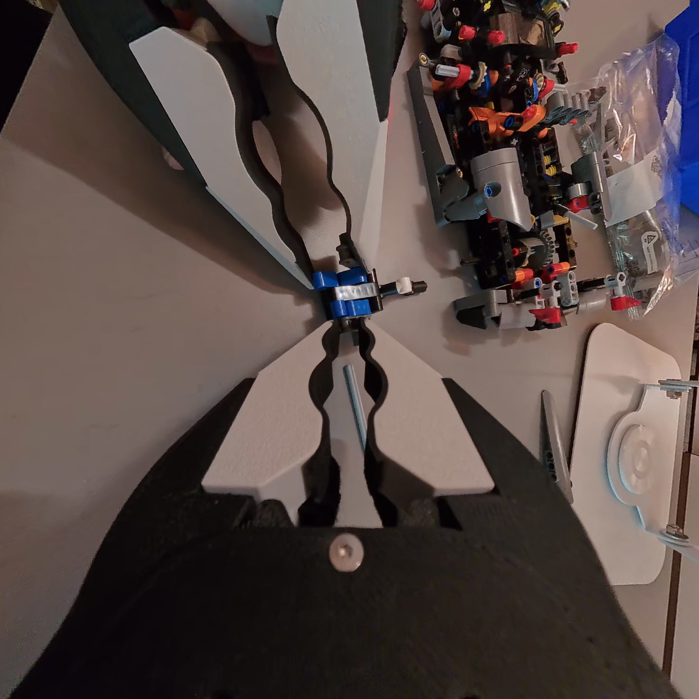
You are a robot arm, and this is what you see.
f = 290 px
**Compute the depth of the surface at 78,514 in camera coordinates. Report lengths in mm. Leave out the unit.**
123

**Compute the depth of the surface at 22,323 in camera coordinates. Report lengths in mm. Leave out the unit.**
118

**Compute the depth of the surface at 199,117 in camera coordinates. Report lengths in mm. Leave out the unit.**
101

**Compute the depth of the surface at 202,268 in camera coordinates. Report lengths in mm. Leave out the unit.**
144

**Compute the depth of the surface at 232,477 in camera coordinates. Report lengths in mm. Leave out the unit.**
65

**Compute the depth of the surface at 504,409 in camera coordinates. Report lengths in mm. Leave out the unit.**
222

